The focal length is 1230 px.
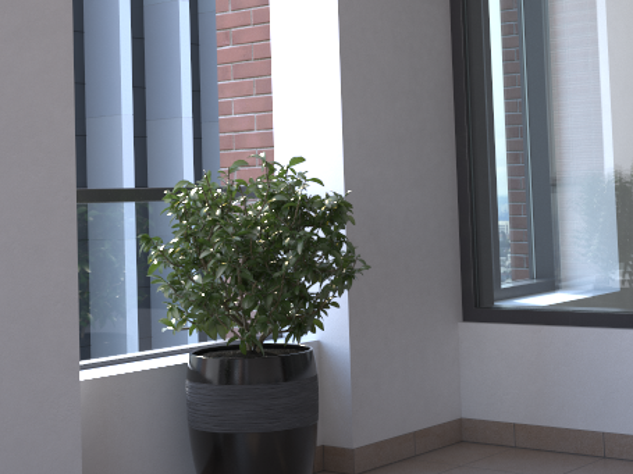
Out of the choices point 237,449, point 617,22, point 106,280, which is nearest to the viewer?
point 237,449

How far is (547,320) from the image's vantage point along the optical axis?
5.07m

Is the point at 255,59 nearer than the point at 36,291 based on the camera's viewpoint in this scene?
No

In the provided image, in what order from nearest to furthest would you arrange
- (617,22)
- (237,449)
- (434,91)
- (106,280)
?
(237,449), (106,280), (617,22), (434,91)

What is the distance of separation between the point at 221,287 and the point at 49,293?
0.54 metres

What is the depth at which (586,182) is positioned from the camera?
4.96 m

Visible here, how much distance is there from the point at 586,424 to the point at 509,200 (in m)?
0.95

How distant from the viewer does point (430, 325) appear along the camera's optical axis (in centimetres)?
515

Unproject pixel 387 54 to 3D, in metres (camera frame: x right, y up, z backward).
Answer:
(0.29, 0.74, -4.94)

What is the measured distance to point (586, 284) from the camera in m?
4.98

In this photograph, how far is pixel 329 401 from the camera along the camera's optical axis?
481 cm

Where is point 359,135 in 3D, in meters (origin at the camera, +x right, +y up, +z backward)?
(0.17, 0.40, -4.79)

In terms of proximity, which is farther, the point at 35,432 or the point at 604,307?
the point at 604,307

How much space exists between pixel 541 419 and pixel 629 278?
69cm

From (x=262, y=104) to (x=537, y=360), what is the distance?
1.53 metres

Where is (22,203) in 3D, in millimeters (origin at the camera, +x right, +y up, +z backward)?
(-845, 98, -3562)

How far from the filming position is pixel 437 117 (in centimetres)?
521

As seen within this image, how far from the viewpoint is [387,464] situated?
193 inches

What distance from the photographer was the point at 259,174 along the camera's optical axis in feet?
16.4

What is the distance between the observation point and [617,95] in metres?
4.85

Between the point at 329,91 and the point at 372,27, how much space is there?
0.34 meters

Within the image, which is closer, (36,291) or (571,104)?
(36,291)

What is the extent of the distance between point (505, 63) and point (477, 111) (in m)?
0.24
